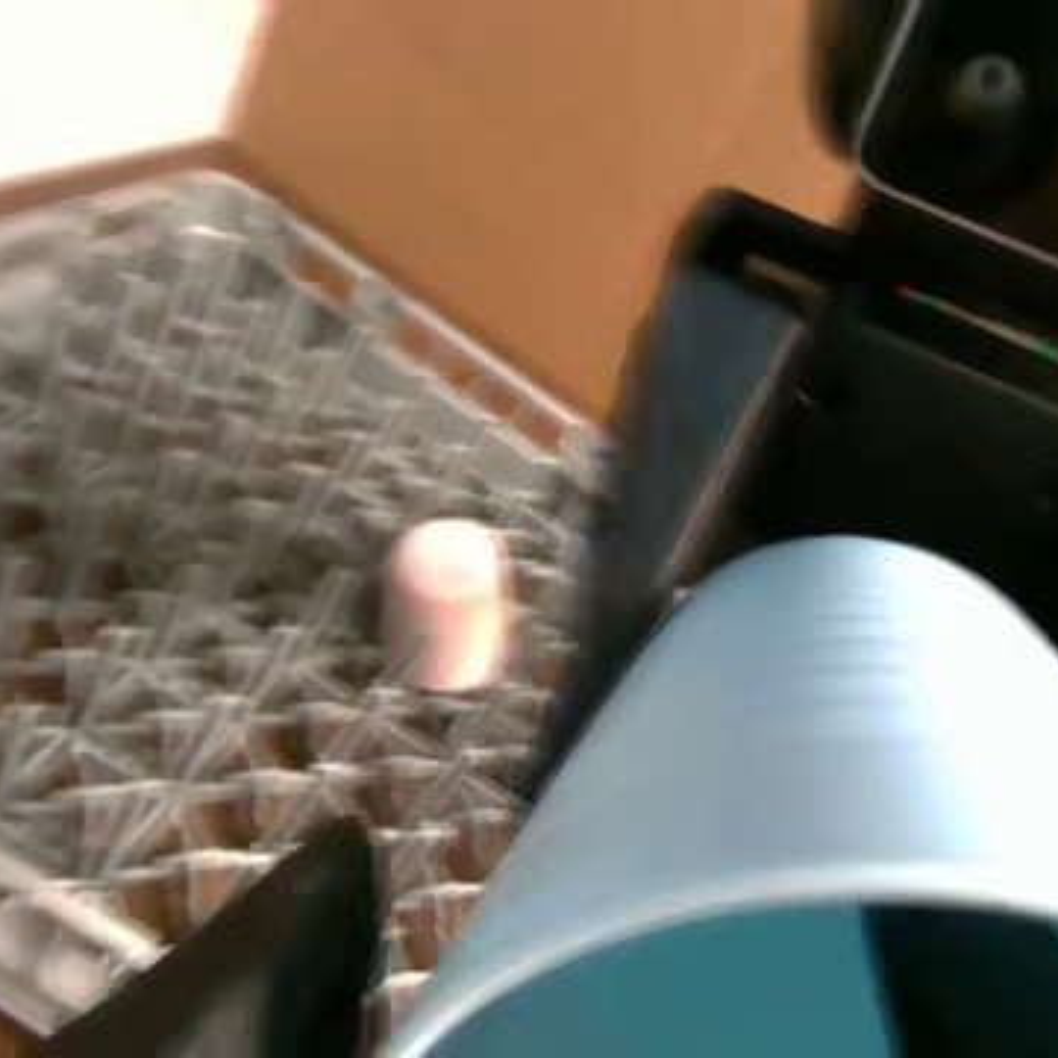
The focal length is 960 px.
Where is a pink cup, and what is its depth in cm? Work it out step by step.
Pixel: (445, 601)
Edge pixels: (449, 518), (449, 692)
Apparent size = 692 − 518 = 174 px
Real size ≈ 10.2 cm
Depth = focal length × real size / apparent size = 960 × 10.2 / 174 = 56.3 cm
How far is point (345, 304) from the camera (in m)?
0.71
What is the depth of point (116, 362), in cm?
59.6
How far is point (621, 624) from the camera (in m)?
0.12
